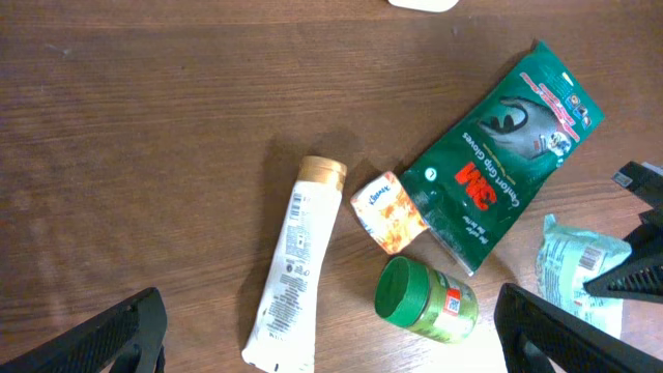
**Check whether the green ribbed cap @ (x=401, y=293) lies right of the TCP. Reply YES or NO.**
YES

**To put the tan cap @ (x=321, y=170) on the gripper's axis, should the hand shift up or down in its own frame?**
It's down.

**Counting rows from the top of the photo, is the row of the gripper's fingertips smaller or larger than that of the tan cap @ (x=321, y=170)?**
The row number is larger for the gripper's fingertips.

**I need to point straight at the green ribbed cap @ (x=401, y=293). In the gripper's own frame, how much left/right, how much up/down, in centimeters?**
Go 6.6 centimeters right and 15.8 centimeters down.

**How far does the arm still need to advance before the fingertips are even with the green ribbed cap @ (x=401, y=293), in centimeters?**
Close to 17.0 centimeters.

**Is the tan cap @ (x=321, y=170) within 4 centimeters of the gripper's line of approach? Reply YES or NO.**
NO

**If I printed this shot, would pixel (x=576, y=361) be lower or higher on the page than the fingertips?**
Pixel (x=576, y=361) is lower in the shot.

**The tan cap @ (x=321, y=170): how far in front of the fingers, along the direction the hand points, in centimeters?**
22.6 centimeters more.

